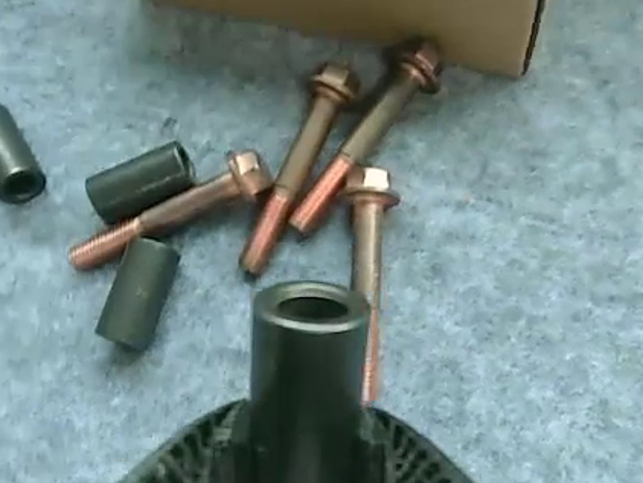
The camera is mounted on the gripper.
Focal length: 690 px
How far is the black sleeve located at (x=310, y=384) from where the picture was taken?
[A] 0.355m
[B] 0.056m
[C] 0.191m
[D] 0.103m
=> [D] 0.103m
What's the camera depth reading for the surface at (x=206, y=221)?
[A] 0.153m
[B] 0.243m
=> [B] 0.243m
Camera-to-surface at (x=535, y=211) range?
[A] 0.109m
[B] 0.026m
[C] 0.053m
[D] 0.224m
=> [D] 0.224m
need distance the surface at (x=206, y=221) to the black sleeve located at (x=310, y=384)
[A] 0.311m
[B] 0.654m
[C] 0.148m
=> [C] 0.148m
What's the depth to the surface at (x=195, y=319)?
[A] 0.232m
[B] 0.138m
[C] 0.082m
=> [A] 0.232m
